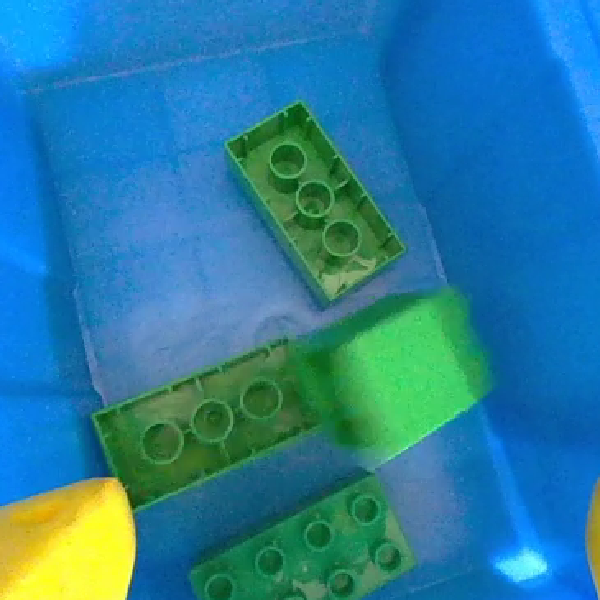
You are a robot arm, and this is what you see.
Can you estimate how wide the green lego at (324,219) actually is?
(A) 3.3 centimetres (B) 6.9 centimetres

(A) 3.3 centimetres

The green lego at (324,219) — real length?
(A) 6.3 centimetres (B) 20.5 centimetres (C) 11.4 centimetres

(A) 6.3 centimetres

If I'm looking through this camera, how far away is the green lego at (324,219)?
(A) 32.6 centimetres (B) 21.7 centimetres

(B) 21.7 centimetres

